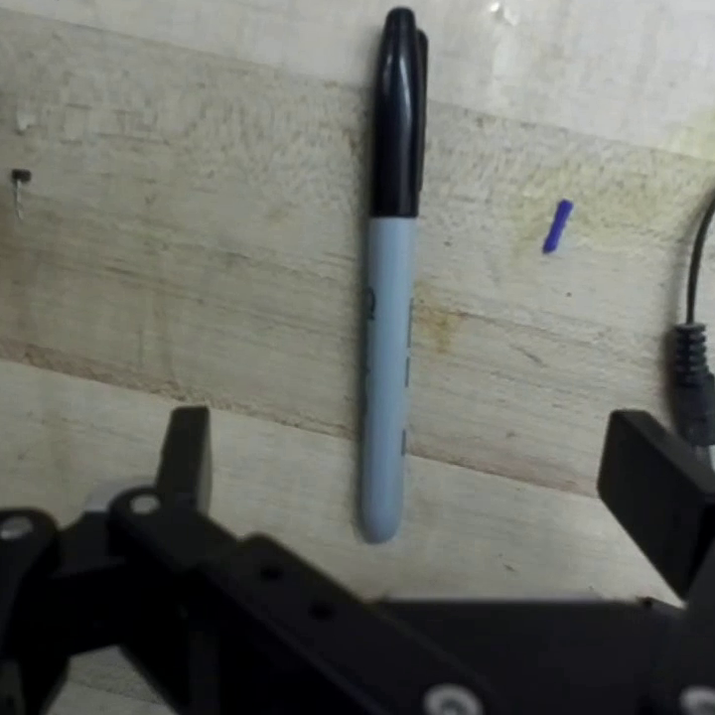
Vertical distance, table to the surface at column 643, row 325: 0.0 in
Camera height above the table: 7.8 in
